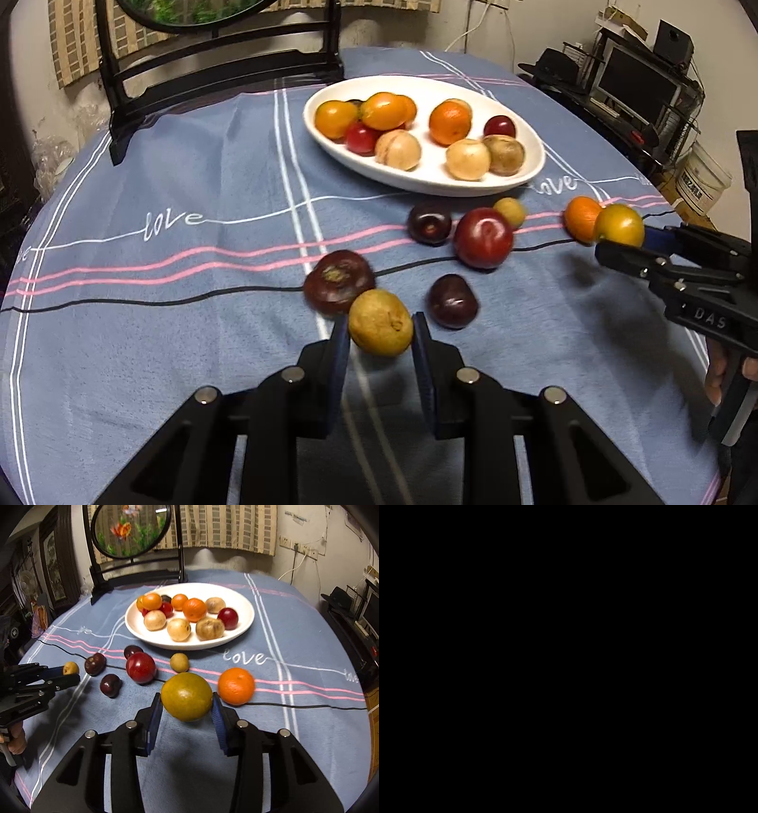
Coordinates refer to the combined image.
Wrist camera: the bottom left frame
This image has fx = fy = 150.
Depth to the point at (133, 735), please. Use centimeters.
6.8 cm.
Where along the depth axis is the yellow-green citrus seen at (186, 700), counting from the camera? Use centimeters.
9.6 cm.
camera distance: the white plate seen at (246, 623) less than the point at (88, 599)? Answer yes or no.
Yes.
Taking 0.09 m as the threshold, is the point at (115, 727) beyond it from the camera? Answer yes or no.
Yes.
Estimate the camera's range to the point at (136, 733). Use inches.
2.8 in.
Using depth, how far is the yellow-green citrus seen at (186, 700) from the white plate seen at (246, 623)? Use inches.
7.5 in.
